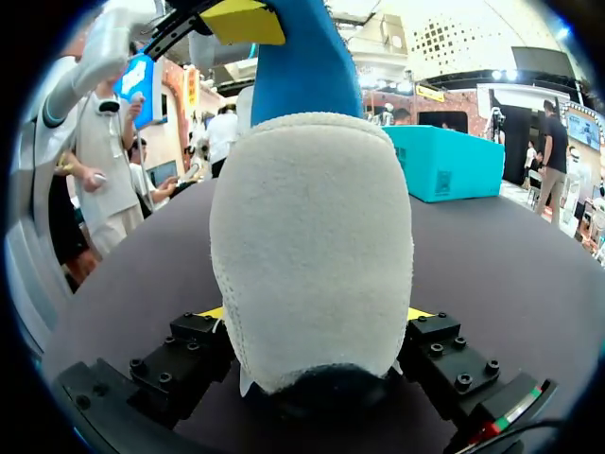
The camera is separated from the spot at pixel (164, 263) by 208 mm.
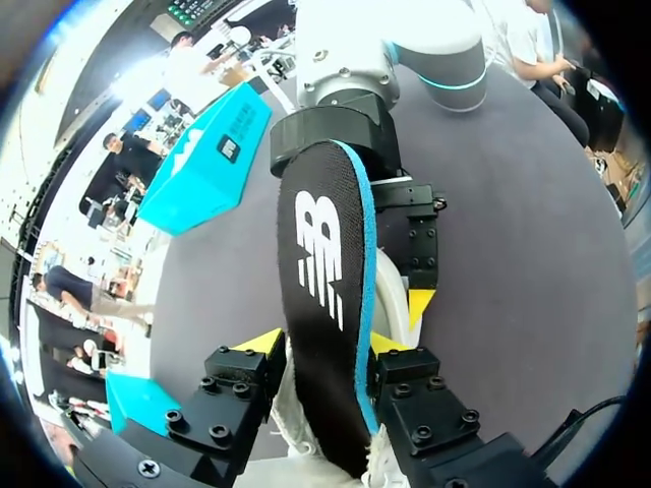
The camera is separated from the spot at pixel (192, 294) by 359 mm.
